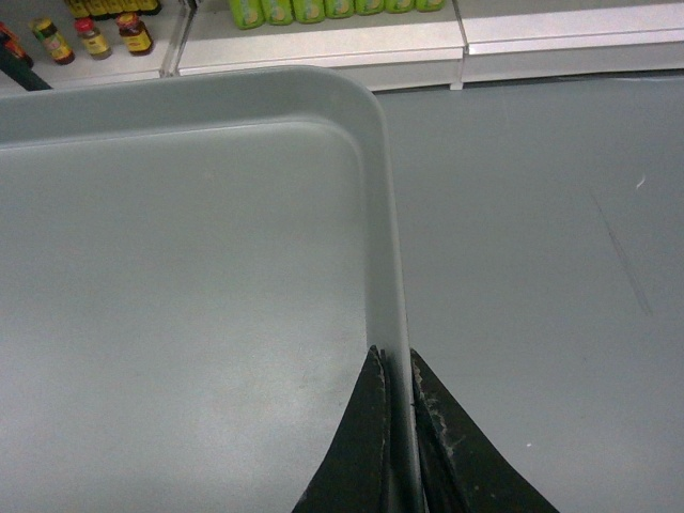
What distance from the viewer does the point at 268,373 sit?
10.7 cm

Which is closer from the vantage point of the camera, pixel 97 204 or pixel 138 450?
pixel 138 450

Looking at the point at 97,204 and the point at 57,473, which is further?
the point at 97,204

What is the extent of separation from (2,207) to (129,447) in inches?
3.72

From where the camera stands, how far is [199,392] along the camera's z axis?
0.347 feet

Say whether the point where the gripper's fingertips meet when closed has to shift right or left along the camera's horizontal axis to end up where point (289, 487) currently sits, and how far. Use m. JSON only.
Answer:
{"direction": "left", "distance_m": 0.022}

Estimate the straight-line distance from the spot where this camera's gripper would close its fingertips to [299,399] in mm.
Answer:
23

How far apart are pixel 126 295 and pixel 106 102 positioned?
0.221 ft

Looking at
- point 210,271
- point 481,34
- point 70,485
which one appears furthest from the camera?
point 481,34

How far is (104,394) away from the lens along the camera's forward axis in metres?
0.11

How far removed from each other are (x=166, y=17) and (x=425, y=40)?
0.92m

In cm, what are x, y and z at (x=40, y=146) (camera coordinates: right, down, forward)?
(-11.0, -4.1, 15.0)

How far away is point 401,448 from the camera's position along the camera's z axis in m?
0.09

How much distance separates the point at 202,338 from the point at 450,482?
7.5 centimetres

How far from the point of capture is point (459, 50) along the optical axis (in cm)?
129.2

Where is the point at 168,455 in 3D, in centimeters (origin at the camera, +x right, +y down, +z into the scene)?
(-4.2, 4.5, 9.9)

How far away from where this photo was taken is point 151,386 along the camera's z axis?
10.7 centimetres

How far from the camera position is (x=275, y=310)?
115 mm

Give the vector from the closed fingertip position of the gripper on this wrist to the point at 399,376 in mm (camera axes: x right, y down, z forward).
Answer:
(1, 0, -16)

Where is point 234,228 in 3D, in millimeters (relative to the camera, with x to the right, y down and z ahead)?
(-35, -11, 130)

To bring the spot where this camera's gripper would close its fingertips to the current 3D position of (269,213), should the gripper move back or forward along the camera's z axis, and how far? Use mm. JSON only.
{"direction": "forward", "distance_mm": 30}

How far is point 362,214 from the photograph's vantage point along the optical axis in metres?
0.13

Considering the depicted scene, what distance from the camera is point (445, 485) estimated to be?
0.06m

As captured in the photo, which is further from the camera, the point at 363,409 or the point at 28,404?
the point at 28,404

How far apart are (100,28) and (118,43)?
146 millimetres

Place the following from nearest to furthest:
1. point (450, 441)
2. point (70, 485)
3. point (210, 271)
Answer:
point (450, 441) < point (70, 485) < point (210, 271)

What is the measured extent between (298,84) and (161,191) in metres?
0.06
